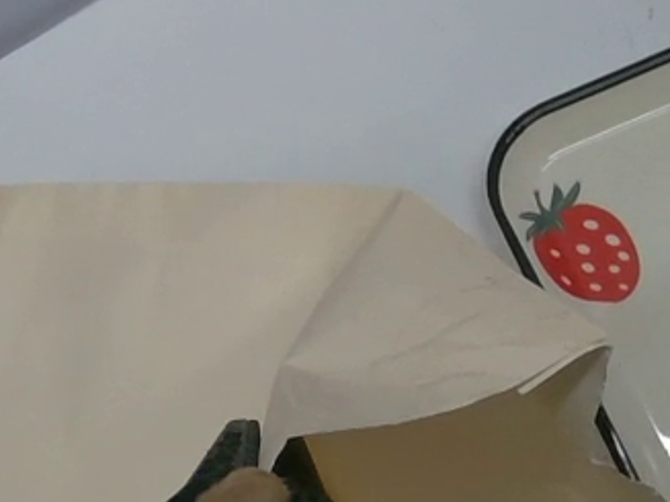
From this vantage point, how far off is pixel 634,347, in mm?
352
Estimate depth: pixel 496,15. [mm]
438
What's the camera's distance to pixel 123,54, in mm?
478
